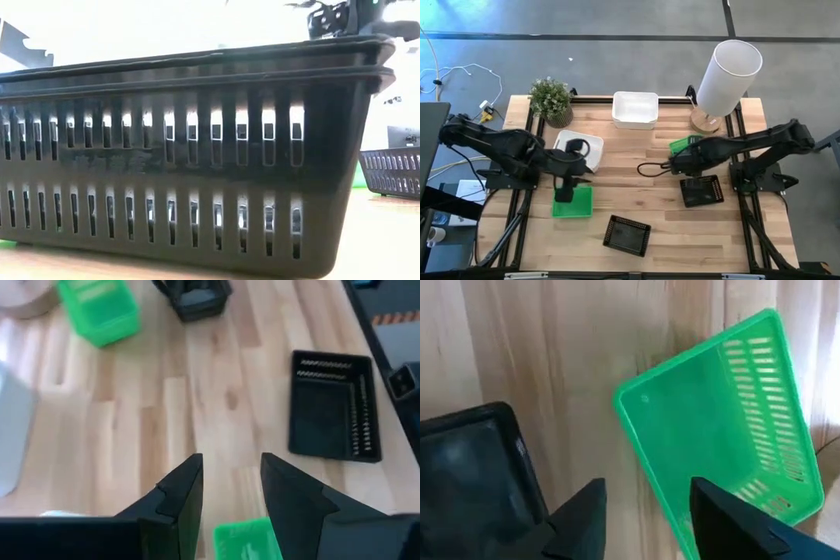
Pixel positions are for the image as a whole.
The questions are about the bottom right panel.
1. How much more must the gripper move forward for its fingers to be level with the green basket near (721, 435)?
16.1 centimeters along the approach axis.
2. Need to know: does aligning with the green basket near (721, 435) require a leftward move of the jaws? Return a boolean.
false
